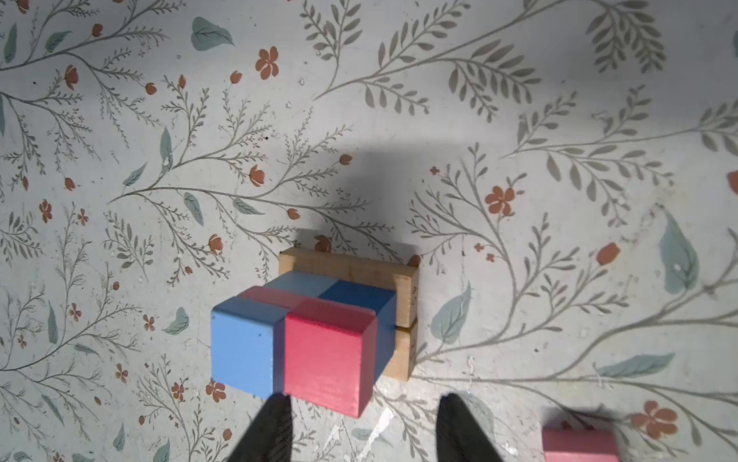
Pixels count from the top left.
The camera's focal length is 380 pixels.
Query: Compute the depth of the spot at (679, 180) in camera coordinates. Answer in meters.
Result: 0.151
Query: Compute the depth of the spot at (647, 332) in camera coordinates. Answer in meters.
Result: 0.166
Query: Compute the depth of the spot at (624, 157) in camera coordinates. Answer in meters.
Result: 0.156
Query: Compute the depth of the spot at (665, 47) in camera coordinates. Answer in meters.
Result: 0.144
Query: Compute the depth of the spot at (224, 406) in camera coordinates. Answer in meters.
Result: 0.267
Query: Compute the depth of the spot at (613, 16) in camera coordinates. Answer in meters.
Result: 0.148
